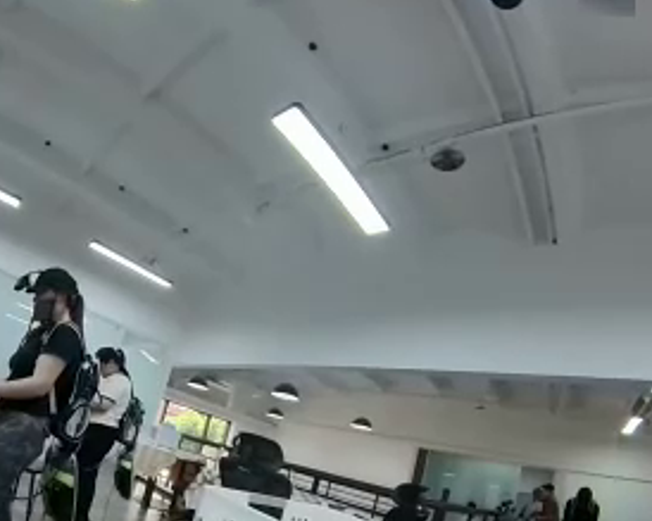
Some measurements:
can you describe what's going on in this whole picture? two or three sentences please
it's a tilted, upward-looking view of a large indoor room with a pale ceiling and long bright light fixtures. on the left, two people with dark hair and backpacks are facing left, one in a black top and cap and the other in a white top. further back there are dome-shaped hanging lamps, a window with greenery outside, dark railings and a few more people in the distance.
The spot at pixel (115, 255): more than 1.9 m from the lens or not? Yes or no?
Yes
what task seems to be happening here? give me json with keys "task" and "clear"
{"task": "not clear; two people with backpacks are facing left, maybe working on something out of view", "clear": false}
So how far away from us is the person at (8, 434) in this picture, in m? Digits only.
0.91
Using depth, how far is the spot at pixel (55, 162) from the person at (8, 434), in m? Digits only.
3.99
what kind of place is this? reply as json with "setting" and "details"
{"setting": "large indoor room, maybe an office or workspace", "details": ["pale ceiling with beams", "long rectangular lights", "dome-shaped lamps further back", "window at the back"]}
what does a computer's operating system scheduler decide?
which process or thread runs next
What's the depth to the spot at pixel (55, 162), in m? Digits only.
3.74
